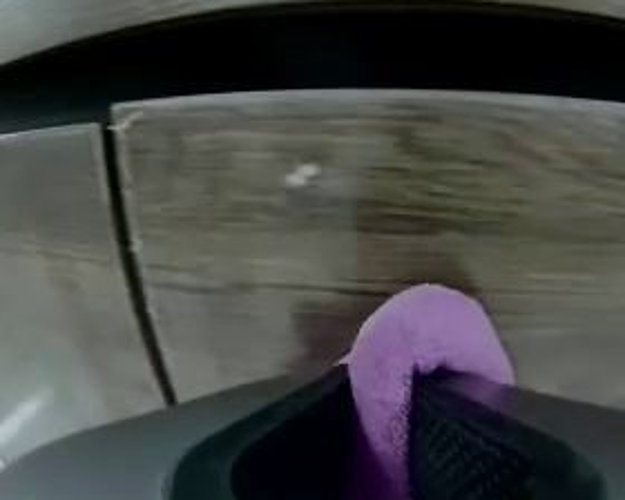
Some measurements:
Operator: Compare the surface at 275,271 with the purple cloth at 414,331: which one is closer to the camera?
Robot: The purple cloth at 414,331
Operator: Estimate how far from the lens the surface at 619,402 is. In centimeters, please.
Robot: 10.6 cm
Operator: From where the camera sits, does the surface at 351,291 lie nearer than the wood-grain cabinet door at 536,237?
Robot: No
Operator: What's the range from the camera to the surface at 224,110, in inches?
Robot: 3.8 in
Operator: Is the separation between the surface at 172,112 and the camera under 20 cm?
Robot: Yes
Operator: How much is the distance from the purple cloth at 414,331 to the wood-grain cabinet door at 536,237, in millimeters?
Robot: 47 mm
